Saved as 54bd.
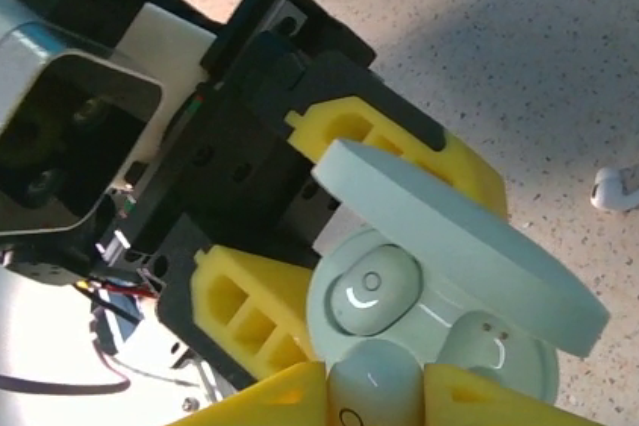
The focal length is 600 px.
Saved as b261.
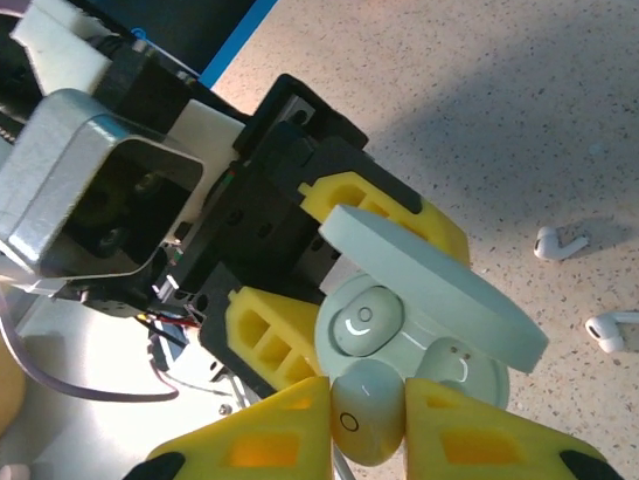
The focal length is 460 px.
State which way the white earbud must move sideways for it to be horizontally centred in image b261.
Left

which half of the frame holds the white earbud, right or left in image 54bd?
Right

